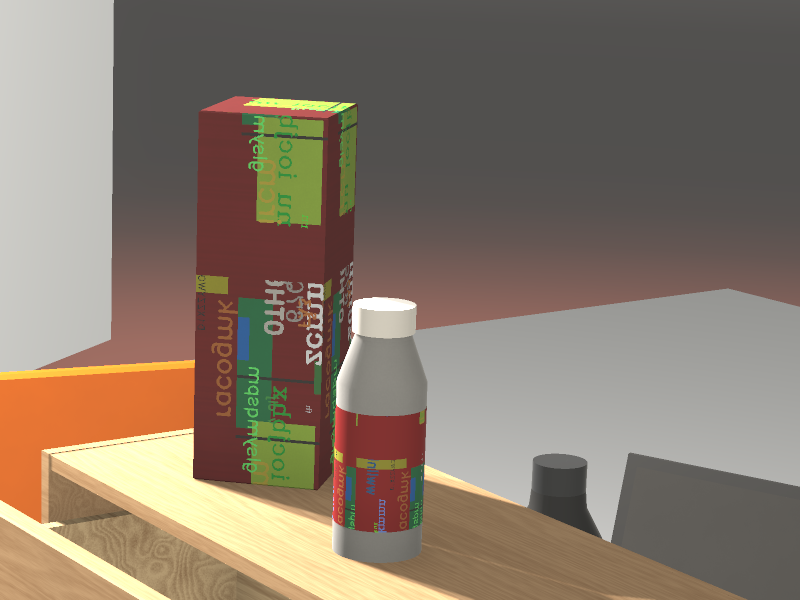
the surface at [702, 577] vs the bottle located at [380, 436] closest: bottle located at [380, 436]
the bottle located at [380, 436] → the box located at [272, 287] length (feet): 0.5
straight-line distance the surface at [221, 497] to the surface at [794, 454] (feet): 15.0
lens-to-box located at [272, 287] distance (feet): 3.9
